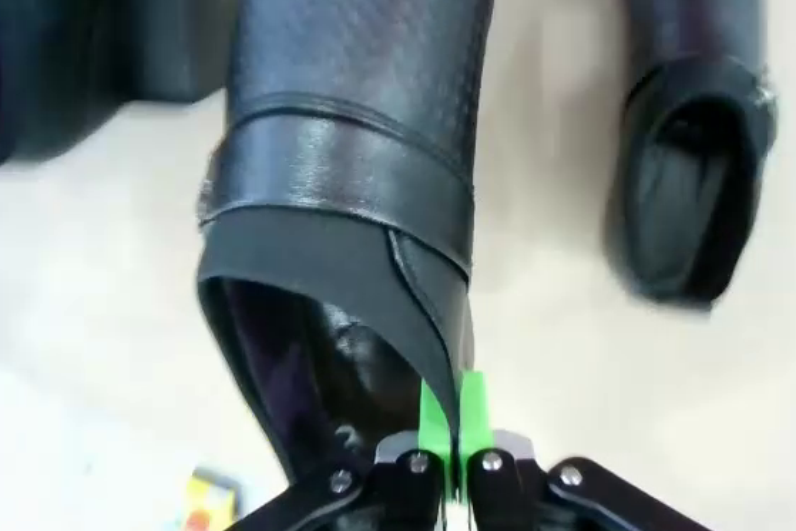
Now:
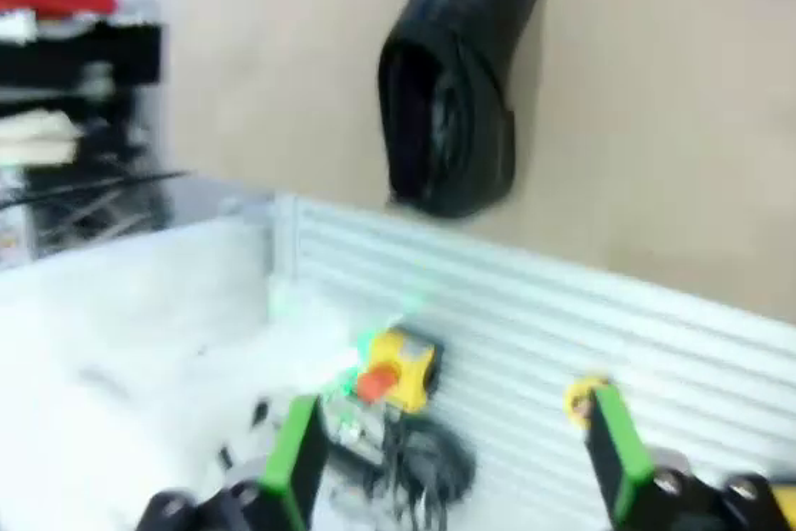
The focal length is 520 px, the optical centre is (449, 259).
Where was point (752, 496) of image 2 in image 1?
on the gripper
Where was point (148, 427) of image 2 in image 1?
out of view
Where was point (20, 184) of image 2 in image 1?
out of view
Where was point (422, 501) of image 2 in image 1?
out of view
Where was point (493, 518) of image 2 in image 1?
out of view
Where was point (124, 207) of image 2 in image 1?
out of view
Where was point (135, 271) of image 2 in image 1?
out of view
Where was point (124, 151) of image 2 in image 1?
out of view
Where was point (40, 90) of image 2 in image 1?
out of view
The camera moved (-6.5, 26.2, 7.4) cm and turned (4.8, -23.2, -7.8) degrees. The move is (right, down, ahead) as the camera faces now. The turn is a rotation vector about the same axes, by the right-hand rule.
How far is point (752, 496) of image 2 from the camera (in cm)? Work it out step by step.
In image 1: it moves with the camera, so can't triangulate
Estimated depth ≈ 9.3 cm
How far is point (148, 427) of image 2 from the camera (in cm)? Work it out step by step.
In image 1: out of view, so can't triangulate
Estimated depth ≈ 46.2 cm
